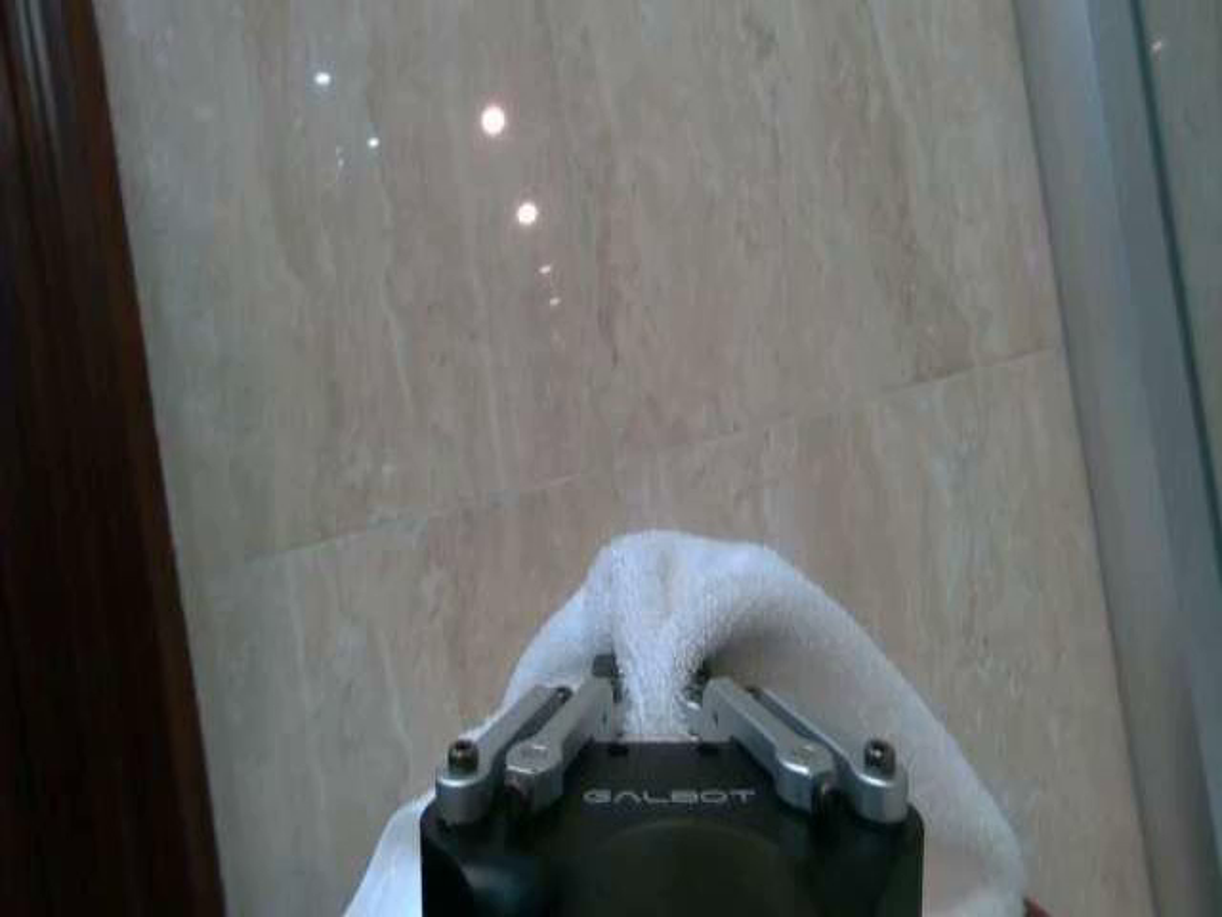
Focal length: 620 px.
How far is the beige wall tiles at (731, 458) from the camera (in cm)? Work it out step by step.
Physical size ≈ 50.9 cm
Endpoints: (163, 458), (1081, 458)
Apparent size = 1081 - 163 = 918 px
Distance from the camera = focal length · physical size / apparent size = 620 · 50.9 / 918 = 34.4 cm
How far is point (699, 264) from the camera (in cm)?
34.4
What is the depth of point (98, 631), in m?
0.318
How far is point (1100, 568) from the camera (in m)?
0.338
